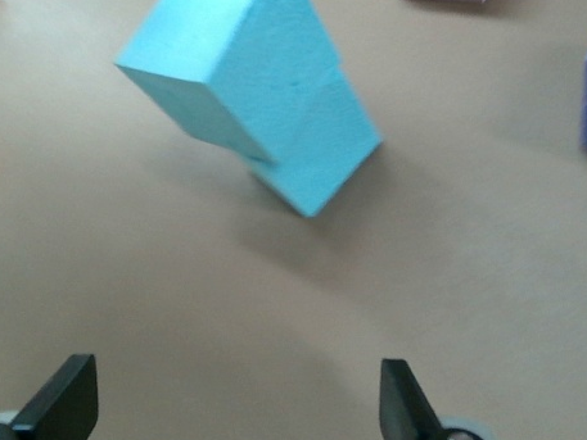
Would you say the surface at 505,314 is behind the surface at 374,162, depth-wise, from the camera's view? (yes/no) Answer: no
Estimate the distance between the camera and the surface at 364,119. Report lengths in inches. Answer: 10.1
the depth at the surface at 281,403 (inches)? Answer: 9.3
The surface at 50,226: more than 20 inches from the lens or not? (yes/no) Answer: no
